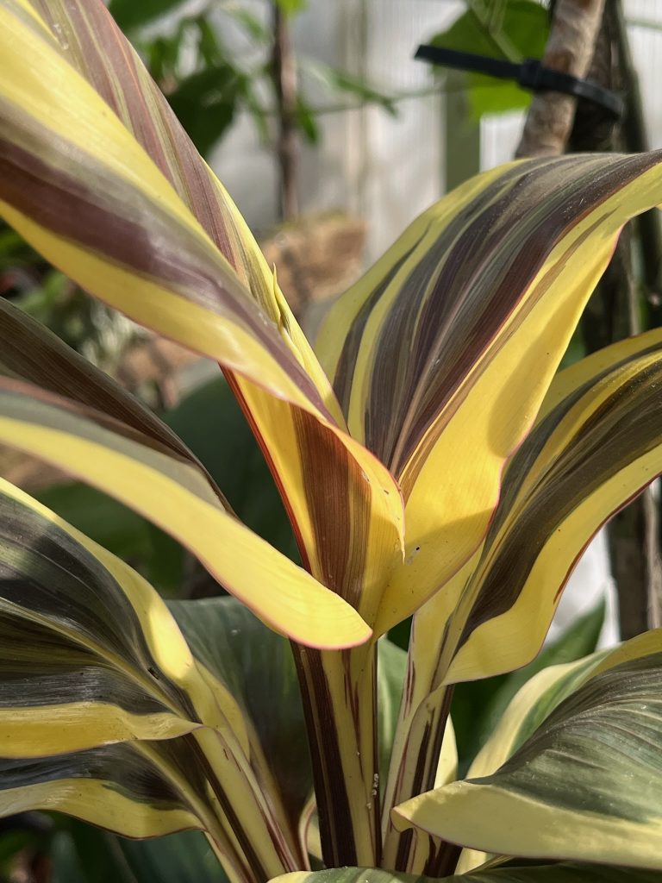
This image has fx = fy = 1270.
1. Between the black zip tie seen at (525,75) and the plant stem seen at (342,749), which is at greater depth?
black zip tie
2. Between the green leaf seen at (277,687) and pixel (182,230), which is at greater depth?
green leaf seen at (277,687)
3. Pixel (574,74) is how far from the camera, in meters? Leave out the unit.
0.587
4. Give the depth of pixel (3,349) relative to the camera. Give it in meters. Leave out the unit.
0.435
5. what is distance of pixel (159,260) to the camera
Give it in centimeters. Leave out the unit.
36.2
